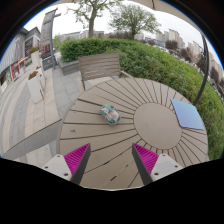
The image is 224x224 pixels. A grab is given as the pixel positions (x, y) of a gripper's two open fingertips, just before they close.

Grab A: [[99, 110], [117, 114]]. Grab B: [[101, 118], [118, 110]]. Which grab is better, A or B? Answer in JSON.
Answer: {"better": "B", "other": "too_narrow"}

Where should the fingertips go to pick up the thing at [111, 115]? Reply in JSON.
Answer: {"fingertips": [[99, 116], [118, 110]]}

